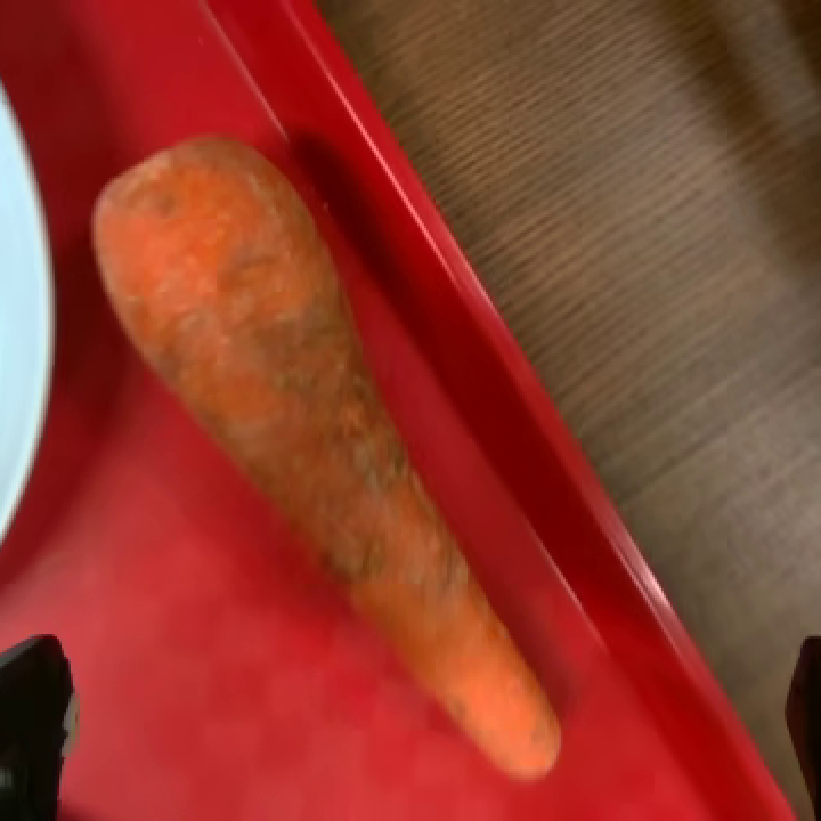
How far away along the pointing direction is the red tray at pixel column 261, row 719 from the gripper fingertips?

4.6 centimeters

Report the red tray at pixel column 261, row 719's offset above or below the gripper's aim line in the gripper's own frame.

6.0 centimeters down

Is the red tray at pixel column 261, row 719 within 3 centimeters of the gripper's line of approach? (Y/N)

N

